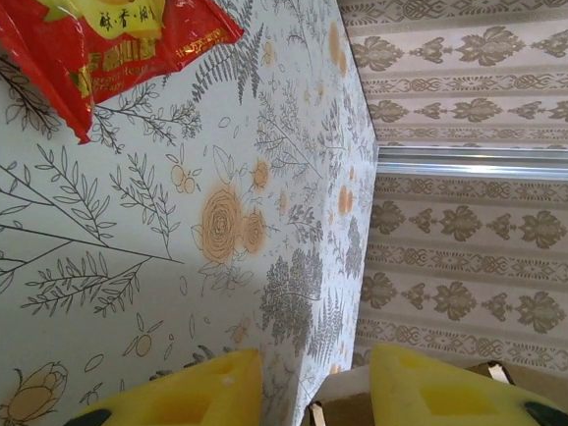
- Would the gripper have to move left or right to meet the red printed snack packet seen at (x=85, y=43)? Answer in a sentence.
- From the hand's current position, the red printed snack packet seen at (x=85, y=43) is to the left.
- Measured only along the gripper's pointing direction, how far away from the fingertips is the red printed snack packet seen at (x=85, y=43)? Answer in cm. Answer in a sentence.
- Along where the gripper points, the separation between its tips and the red printed snack packet seen at (x=85, y=43) is 5 cm.
